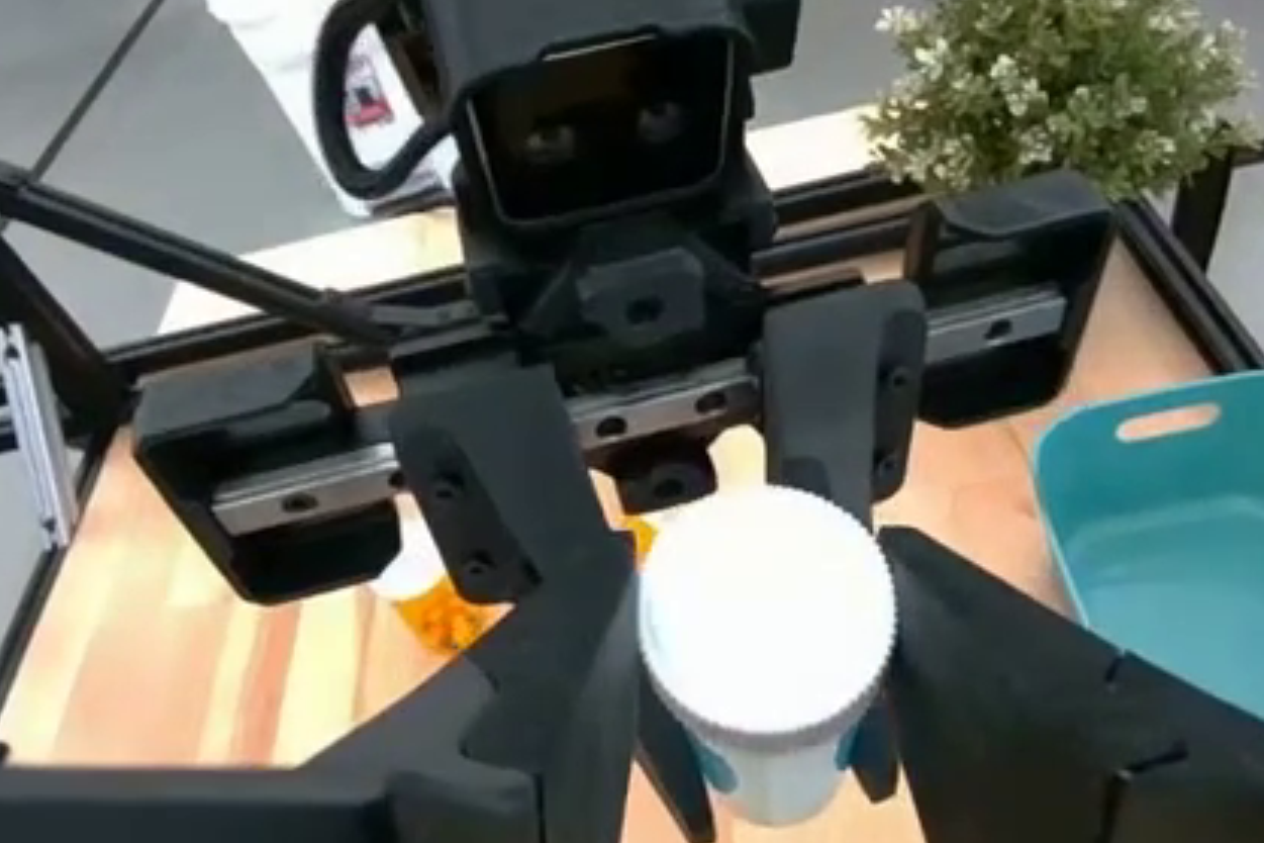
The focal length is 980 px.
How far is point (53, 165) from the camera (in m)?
3.009
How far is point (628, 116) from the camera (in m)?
0.160
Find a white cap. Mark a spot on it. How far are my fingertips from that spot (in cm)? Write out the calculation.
Where the fingertips would meet: pixel (749, 567), depth ≈ 10.9 cm
White cap: pixel (768, 580), depth ≈ 9.7 cm
Ahead = object depth − fingertip depth = 9.7 − 10.9 = -1.2 cm
Right of the fingertips ≈ 0.1 cm
Down from the fingertips ≈ -0.1 cm
Straight-line distance = √(ahead² + right² + down²) = √((-1.2)² + 0.1² + (-0.1)²) = 1.2 cm
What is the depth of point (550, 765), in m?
0.060
